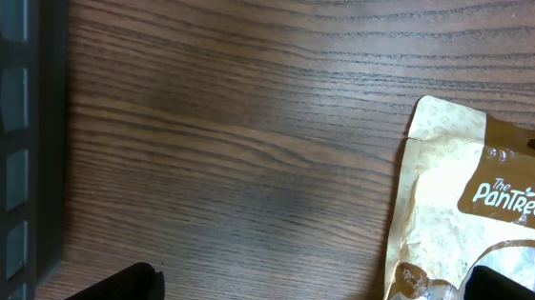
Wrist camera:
Along where the gripper points, the separation between its tips and the packet is 10 centimetres.
With respect to the gripper tips, the lateral displacement of the packet is 13 centimetres to the right.
